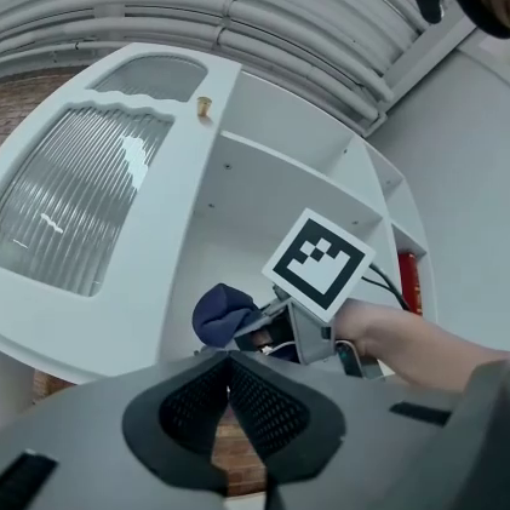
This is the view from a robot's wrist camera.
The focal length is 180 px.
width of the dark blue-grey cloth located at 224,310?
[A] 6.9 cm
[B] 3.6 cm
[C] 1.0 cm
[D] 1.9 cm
[A] 6.9 cm
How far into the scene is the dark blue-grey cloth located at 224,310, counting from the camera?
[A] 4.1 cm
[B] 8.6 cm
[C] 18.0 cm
[C] 18.0 cm
